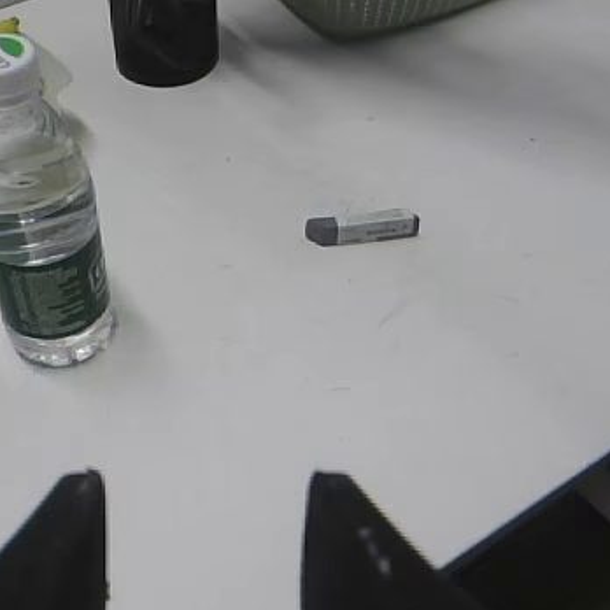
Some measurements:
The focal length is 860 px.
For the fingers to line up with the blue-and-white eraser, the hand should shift 112 mm to the right.
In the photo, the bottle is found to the left of the gripper.
